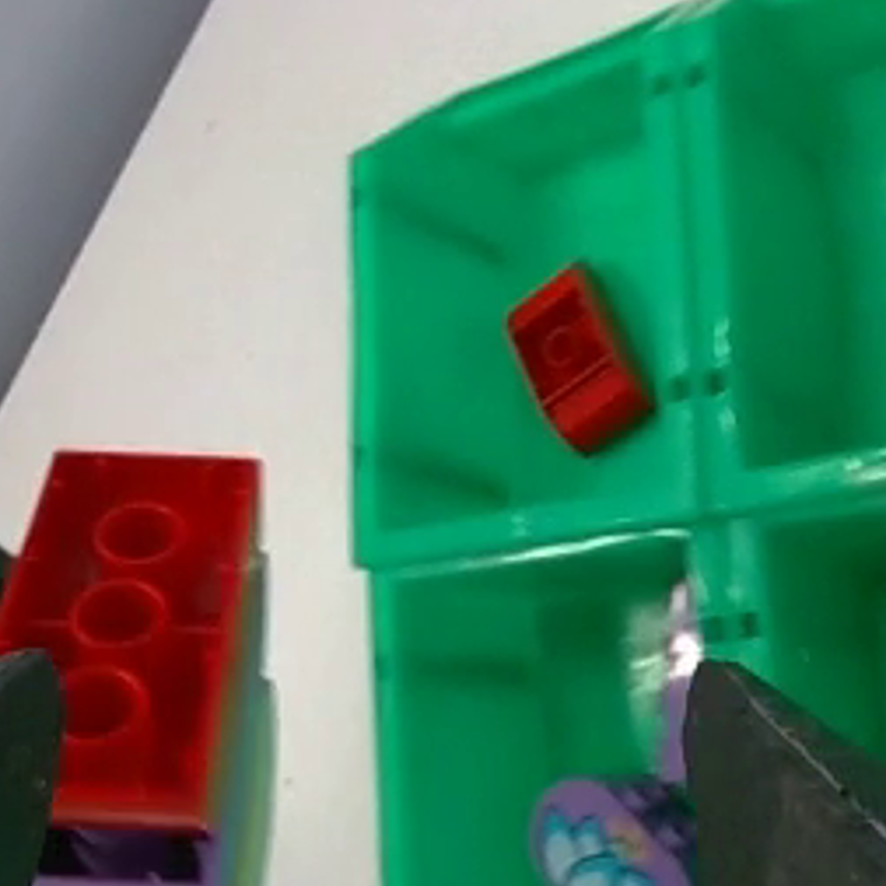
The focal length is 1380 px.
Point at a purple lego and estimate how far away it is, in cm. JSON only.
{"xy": [611, 838], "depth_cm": 41.5}
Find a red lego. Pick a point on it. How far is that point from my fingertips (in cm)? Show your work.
Where the fingertips would meet: pixel (366, 686), depth ≈ 14.9 cm
Red lego: pixel (586, 383), depth ≈ 45.1 cm
Forward = object depth − fingertip depth = 45.1 − 14.9 = 30.2 cm
Right of the fingertips ≈ 6.1 cm
Down from the fingertips ≈ -6.2 cm
Distance = √(forward² + right² + down²) = √(30.2² + 6.1² + (-6.2)²) = 31.4 cm
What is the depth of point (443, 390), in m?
0.461
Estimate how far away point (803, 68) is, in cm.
42.6
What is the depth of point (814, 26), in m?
0.411
